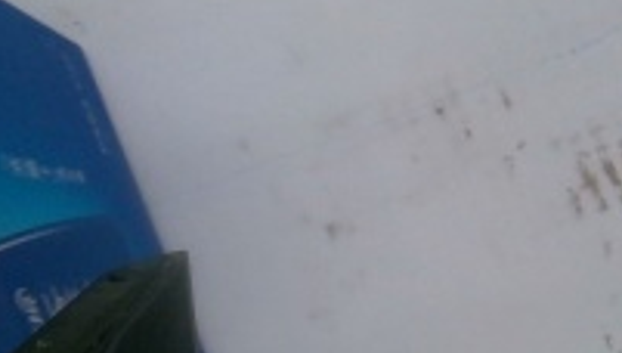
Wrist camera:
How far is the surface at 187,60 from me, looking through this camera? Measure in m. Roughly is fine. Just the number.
0.33
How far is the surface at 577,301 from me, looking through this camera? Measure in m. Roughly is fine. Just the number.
0.31
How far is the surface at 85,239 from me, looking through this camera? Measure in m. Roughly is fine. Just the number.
0.25
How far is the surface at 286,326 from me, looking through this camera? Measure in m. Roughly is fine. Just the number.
0.32
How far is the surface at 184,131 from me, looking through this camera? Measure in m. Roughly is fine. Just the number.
0.33
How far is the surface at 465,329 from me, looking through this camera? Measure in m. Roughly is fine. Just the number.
0.31
